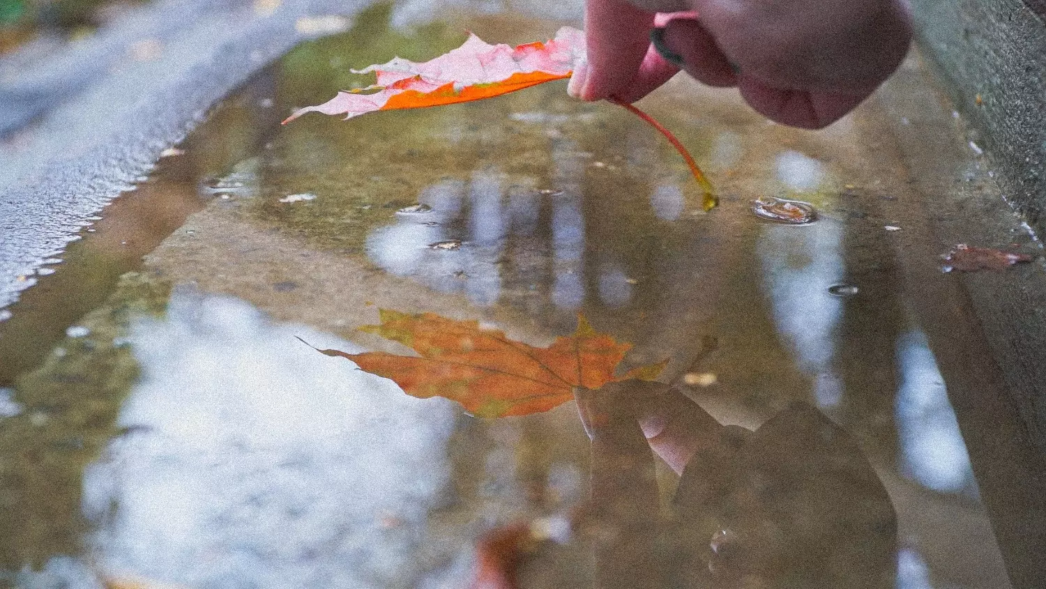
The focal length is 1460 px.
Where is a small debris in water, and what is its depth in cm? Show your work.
Position in the image: (980, 258)
Opposite edges: (943, 258), (1031, 257)
Span in pixels = √((1031 − 943)² + (258 − 257)²) = 88 px
Real span ≈ 2.7 cm
Distance = focal length × real span / span in pixels = 1460 × 2.7 / 88 = 44.8 cm
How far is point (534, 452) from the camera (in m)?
0.366
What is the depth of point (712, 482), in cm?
35.9
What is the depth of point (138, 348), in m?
0.404
